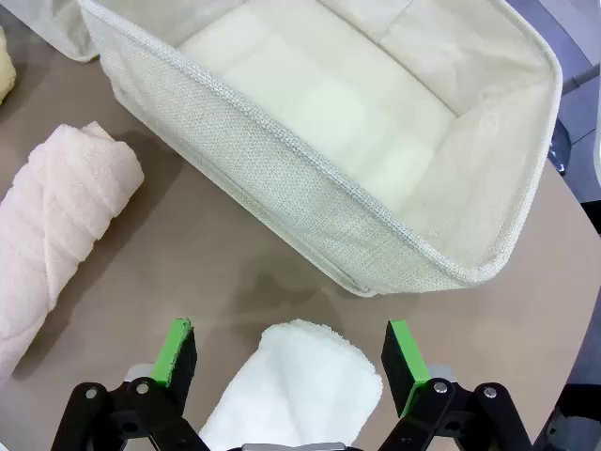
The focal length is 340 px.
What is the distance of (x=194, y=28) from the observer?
0.817 ft

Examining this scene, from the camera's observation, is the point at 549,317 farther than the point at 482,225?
Yes

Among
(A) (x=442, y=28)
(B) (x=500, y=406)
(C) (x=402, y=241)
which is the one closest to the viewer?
(B) (x=500, y=406)

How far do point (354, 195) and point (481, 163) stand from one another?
129 millimetres

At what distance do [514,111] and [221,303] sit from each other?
260 millimetres

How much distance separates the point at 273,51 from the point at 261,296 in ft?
0.665

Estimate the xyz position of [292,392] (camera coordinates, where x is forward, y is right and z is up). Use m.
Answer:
(0.169, -0.005, -0.084)

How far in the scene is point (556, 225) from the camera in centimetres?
31.2

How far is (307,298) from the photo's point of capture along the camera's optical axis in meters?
0.248

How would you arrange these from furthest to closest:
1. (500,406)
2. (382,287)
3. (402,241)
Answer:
(382,287) > (402,241) > (500,406)

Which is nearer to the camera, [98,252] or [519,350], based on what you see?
[98,252]

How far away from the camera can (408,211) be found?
256 millimetres

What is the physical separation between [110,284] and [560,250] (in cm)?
44.2

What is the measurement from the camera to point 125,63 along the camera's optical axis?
153 mm

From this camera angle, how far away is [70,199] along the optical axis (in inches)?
6.63

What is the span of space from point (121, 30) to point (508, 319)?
37.2 centimetres

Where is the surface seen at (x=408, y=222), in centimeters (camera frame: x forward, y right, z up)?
(24.3, 7.9, 0.8)

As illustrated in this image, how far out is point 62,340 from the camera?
0.679 feet

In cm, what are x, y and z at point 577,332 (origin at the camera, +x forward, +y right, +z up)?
(30.8, 34.0, -12.2)

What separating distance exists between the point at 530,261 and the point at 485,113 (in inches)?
6.29

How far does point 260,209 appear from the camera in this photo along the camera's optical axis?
0.230m

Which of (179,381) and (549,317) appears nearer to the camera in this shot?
(179,381)

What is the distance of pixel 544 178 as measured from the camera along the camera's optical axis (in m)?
0.316
